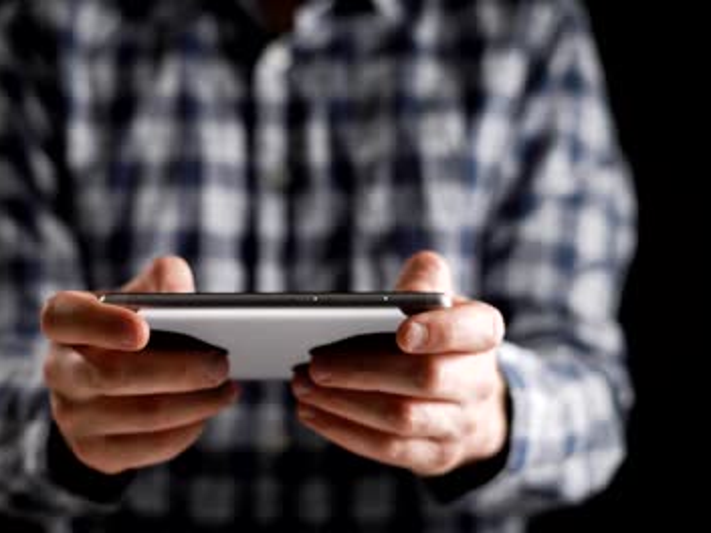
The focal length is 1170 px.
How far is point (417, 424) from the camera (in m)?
0.59
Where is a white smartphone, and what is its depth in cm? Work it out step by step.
Pixel: (275, 324)
Edges: (102, 299), (449, 303)
Apparent size = sqrt((449 - 102)**2 + (303 - 299)**2) = 347 px
True size ~ 15.2 cm
Depth = focal length * true size / apparent size = 1170 * 15.2 / 347 = 51.3 cm
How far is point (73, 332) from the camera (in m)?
0.55
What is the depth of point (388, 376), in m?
0.56
